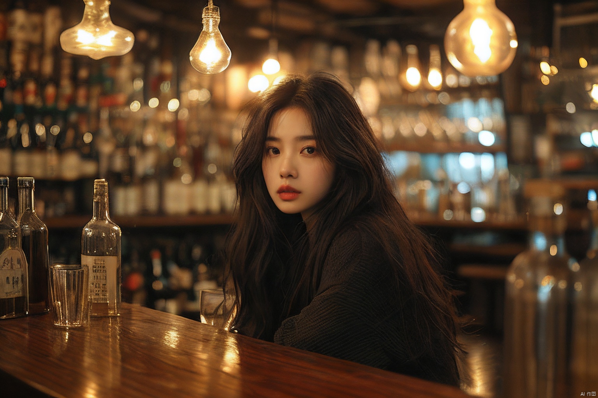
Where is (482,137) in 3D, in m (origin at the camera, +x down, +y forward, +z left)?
(-0.39, 3.85, -1.16)

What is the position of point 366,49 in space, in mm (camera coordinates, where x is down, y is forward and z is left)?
(-1039, 4238, -469)

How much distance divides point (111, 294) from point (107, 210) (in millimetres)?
175

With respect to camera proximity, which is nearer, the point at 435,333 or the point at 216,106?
the point at 435,333

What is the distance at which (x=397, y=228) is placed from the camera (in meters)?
1.22

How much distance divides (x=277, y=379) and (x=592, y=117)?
3286 mm

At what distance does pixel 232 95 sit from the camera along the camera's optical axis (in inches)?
142

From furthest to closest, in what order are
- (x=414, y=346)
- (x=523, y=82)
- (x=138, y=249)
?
(x=523, y=82)
(x=138, y=249)
(x=414, y=346)

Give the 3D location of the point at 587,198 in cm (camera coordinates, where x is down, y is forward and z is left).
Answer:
(0, 346, -163)

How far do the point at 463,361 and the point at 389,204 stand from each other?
0.37 meters

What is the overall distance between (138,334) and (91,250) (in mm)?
252

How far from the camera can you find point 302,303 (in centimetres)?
130

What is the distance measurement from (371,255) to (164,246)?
2246 mm

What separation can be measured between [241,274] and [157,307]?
1.85 metres

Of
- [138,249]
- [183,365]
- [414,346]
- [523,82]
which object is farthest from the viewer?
[523,82]

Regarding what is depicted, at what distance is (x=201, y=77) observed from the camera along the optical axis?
135 inches

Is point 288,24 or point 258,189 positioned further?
point 288,24

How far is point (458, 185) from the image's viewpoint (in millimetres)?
3922

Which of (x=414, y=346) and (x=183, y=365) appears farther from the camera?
(x=414, y=346)

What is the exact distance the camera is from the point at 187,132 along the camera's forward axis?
3.38 m

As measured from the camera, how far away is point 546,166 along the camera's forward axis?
3.69m

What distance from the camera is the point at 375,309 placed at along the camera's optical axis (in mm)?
1073

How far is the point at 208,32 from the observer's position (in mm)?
1321
